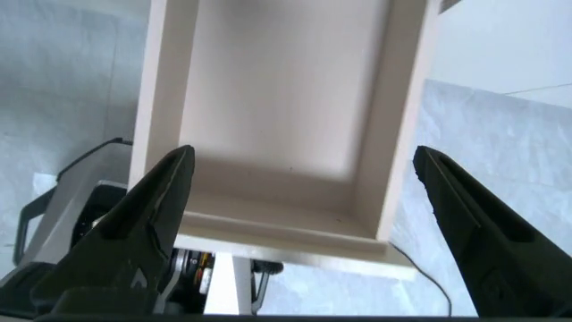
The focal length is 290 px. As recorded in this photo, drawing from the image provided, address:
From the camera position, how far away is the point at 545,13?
0.37m

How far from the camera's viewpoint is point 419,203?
987 millimetres

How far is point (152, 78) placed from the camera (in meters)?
0.36

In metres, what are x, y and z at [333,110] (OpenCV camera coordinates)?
(0.088, -0.093, 0.529)

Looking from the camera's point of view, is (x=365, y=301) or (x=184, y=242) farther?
(x=365, y=301)

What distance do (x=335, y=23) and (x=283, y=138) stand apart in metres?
0.22

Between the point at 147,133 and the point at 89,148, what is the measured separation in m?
0.62

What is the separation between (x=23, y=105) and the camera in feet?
2.69

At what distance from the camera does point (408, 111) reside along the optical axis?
0.38 meters

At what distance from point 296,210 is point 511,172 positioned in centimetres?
91.8

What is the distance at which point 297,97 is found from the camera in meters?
0.52

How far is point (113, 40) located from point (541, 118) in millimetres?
1371

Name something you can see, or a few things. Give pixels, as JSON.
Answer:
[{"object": "open drawer", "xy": [161, 106]}]

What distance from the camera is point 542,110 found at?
97.7 cm

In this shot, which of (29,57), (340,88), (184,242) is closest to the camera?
(184,242)

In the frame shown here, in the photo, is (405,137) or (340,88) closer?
(405,137)

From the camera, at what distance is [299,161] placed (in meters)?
0.53

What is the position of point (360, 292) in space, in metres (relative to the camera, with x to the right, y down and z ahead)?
(0.255, 0.444, 0.992)
